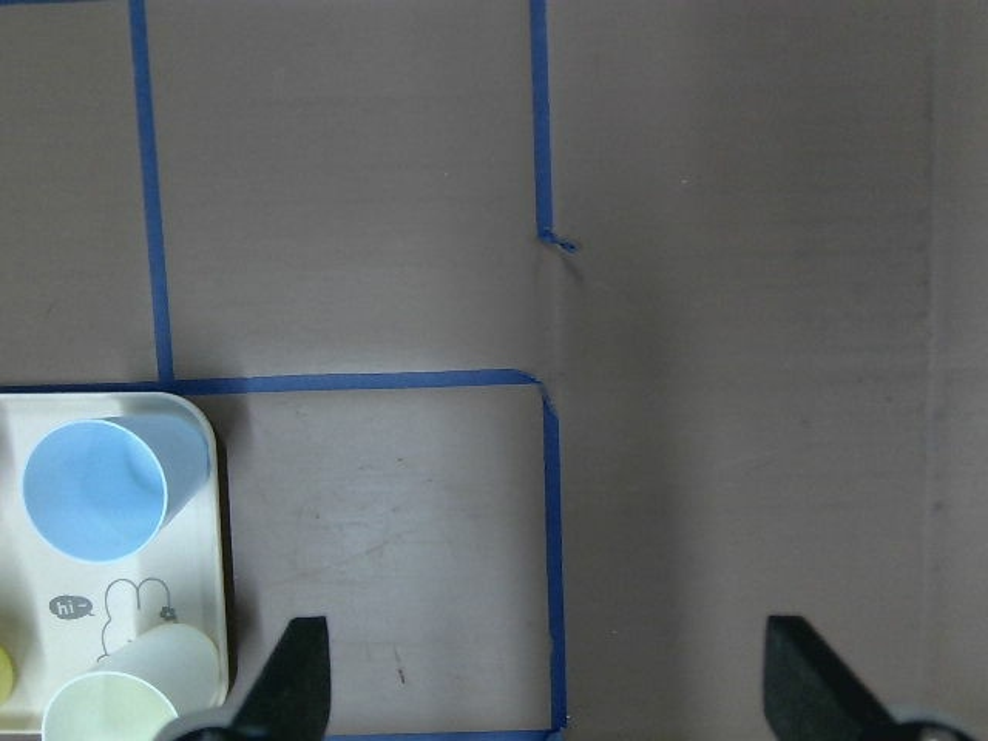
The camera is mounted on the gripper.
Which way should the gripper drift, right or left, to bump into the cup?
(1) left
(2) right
1
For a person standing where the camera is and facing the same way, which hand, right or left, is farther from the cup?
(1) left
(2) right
2
